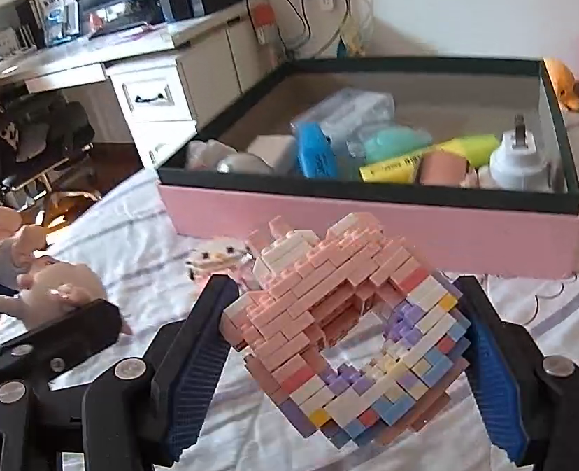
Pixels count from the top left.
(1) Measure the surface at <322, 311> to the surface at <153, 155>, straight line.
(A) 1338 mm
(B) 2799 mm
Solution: (A) 1338 mm
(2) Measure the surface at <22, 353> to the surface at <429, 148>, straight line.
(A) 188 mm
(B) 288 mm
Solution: (B) 288 mm
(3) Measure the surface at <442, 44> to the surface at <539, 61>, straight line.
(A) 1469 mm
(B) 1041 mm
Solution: (B) 1041 mm
